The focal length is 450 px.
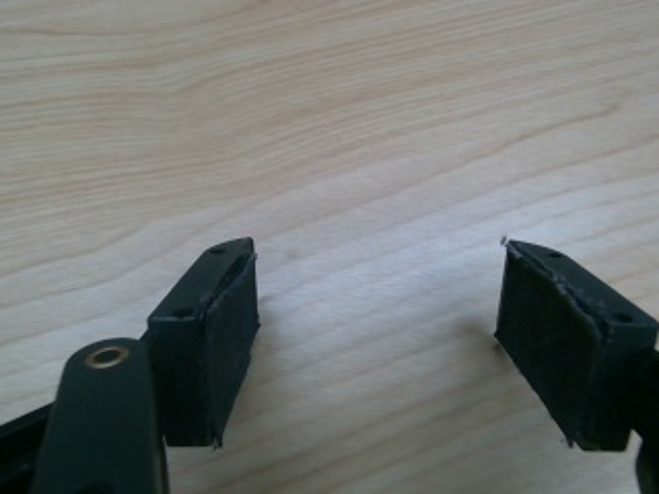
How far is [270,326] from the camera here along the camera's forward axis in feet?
0.35

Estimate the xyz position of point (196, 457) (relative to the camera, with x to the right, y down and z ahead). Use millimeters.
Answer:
(-28, 44, 94)

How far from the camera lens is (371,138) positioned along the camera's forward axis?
0.14 meters

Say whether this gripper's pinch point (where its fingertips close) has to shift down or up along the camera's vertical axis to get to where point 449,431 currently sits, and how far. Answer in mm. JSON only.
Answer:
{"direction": "down", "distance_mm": 33}

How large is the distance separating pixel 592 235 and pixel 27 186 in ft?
0.52

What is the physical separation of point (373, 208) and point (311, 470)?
6.8cm

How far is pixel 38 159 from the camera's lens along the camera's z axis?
5.12 inches

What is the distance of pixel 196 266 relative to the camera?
8.1 centimetres

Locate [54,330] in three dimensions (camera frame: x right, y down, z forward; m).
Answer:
(-0.065, 0.020, 0.106)

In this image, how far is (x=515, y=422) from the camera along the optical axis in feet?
0.32

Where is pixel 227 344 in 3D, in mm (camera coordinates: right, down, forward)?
(-17, 17, 76)

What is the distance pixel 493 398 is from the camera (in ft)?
0.33

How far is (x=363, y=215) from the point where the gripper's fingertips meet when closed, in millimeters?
20

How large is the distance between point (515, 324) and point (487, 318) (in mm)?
24

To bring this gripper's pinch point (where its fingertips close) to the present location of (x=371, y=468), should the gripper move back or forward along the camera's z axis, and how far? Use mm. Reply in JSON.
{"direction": "back", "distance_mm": 20}

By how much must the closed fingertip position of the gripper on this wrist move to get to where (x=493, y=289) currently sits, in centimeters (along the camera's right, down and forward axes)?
(3.1, 0.3, 0.1)

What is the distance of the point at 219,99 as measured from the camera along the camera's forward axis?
0.472 feet

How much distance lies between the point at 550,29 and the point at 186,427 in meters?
0.18

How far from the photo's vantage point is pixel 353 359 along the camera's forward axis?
10.5cm

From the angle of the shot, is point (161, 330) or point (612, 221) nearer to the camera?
point (161, 330)

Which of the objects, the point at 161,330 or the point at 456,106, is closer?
the point at 161,330

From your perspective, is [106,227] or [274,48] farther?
[274,48]

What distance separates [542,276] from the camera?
0.08 meters

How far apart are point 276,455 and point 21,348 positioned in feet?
0.21

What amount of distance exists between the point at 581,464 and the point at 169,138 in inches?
5.35

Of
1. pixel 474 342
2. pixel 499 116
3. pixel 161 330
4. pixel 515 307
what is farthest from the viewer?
pixel 499 116

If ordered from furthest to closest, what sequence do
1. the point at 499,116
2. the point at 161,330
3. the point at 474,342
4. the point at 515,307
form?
the point at 499,116
the point at 474,342
the point at 515,307
the point at 161,330
